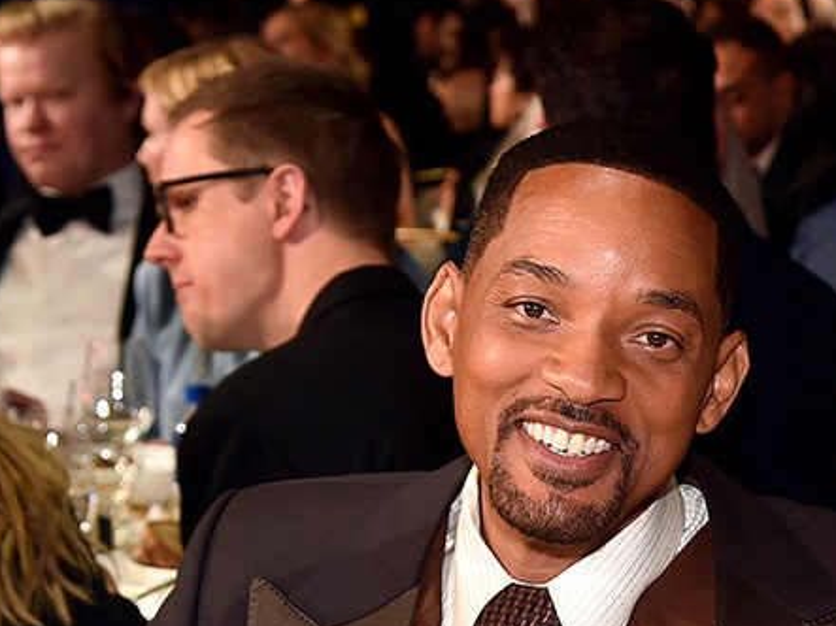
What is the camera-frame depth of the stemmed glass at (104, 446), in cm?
414.8
